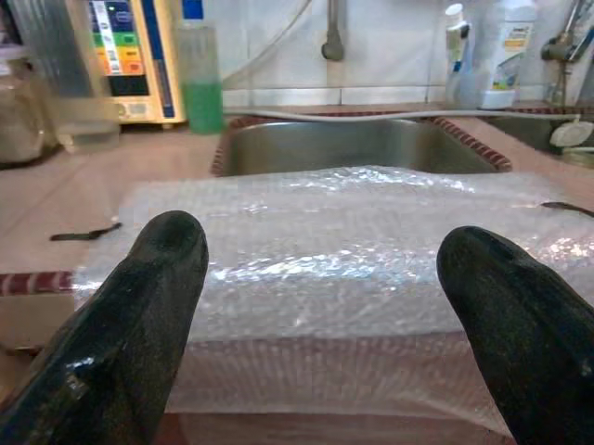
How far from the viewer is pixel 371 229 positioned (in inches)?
12.92

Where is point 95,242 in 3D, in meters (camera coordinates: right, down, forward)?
(-0.191, 0.019, 0.347)

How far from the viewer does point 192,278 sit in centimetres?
9.1

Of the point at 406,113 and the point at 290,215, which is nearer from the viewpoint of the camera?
the point at 290,215

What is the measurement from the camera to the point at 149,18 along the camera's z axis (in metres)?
0.537

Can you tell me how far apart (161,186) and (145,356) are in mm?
382

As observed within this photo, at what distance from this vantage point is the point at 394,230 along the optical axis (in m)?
0.327

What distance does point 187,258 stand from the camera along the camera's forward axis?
0.088 meters

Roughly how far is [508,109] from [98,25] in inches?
29.71

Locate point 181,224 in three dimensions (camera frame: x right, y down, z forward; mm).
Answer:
(-30, 1, 96)

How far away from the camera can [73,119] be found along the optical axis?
0.534 meters

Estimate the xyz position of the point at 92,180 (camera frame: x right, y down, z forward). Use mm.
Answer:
(-268, -55, 480)

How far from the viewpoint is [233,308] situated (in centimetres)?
29.7

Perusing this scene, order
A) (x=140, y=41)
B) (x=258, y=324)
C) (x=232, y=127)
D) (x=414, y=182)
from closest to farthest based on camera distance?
1. (x=258, y=324)
2. (x=414, y=182)
3. (x=140, y=41)
4. (x=232, y=127)

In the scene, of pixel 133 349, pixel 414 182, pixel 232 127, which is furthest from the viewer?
pixel 232 127

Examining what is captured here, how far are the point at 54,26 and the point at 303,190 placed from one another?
398 millimetres

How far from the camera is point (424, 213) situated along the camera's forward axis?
0.348 metres

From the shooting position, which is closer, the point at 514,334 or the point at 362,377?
the point at 514,334

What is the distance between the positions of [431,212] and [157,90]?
0.468 m

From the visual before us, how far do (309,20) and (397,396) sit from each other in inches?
26.02

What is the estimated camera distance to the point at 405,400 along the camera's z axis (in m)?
0.402

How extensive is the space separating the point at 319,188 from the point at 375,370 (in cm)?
18.8

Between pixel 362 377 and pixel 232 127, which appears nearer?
pixel 362 377
